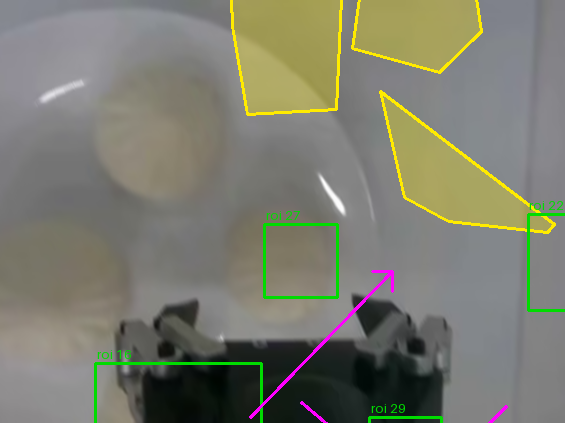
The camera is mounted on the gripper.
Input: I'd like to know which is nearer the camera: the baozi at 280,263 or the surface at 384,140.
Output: The baozi at 280,263.
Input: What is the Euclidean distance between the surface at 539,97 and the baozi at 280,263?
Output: About 32 cm.
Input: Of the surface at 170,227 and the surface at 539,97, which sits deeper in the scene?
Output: The surface at 539,97.
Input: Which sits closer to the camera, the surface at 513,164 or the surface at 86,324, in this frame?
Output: The surface at 86,324.
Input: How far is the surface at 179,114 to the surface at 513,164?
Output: About 33 cm.
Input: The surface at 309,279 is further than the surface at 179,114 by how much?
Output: About 4 cm.
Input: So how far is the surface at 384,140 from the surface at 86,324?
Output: About 27 cm.
